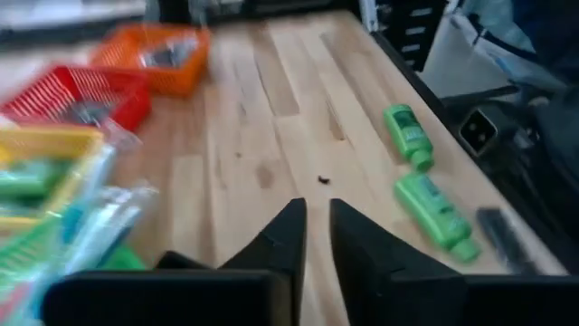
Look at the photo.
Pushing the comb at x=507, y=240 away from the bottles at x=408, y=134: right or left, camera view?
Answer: right
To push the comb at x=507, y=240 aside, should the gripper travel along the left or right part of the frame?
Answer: right
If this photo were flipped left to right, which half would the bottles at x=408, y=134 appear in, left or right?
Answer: left
